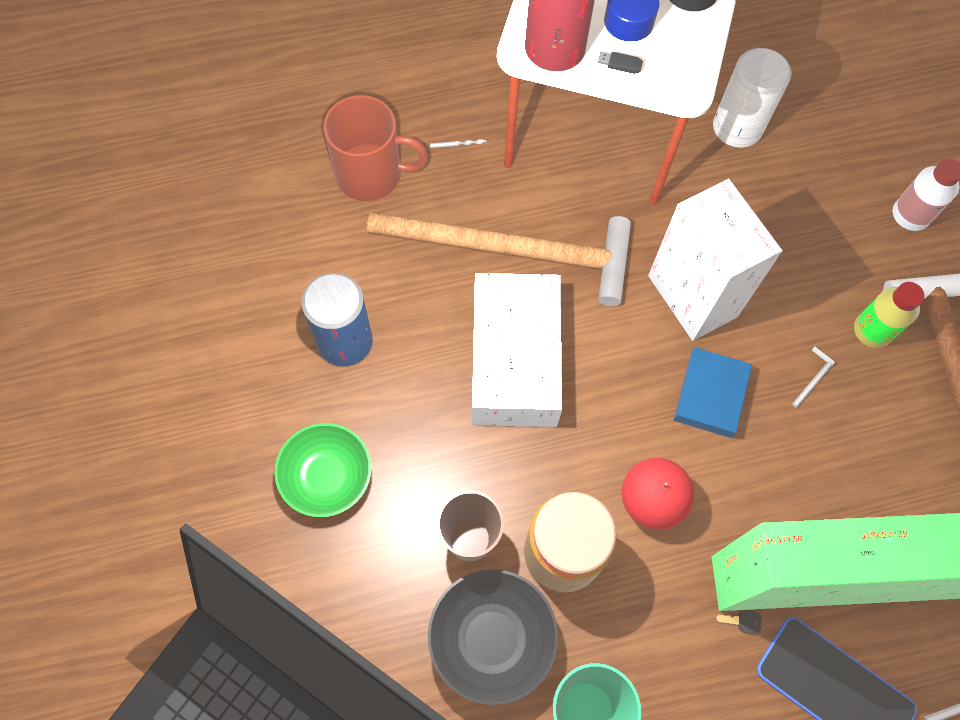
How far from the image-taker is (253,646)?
97.3 centimetres

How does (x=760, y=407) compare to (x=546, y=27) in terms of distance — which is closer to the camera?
(x=546, y=27)

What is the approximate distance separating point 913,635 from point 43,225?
3.677 ft

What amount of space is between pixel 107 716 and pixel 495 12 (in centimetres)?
99.5

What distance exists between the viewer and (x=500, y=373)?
1.05 m

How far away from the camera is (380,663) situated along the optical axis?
3.274 ft

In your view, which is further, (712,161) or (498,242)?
(712,161)

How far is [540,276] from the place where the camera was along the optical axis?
1.09m

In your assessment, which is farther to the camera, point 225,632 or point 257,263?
point 257,263

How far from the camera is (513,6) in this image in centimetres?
105.0

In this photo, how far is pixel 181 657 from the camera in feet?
3.23

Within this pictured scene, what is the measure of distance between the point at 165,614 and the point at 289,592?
0.435 ft

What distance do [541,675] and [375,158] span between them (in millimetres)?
607

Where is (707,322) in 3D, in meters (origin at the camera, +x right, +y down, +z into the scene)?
(0.262, -0.043, 1.090)

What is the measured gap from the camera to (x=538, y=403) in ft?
3.39

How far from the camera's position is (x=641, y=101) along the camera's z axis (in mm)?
1007

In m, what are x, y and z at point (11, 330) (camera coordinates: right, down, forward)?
(-0.557, -0.035, 1.126)
